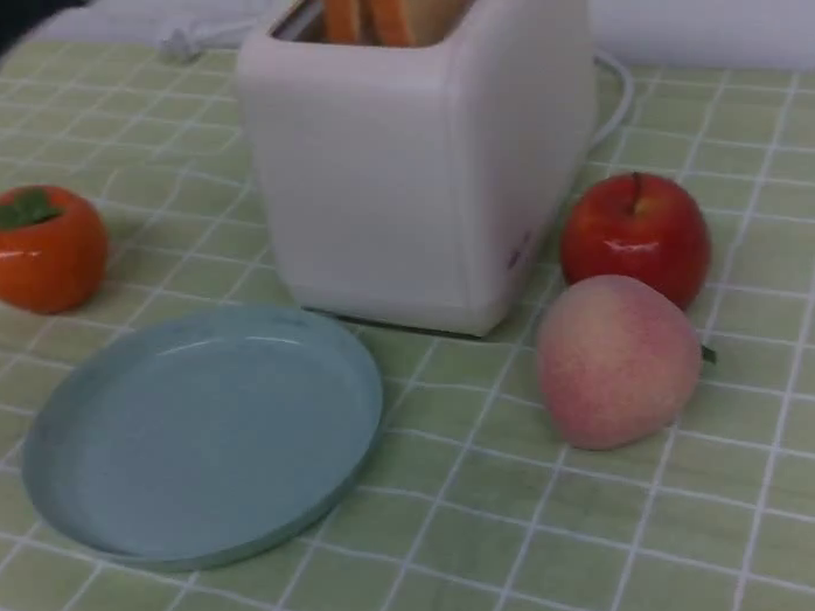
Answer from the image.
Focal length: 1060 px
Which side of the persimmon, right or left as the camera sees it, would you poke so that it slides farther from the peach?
right
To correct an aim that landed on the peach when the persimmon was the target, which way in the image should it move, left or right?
left
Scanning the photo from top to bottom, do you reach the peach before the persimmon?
no
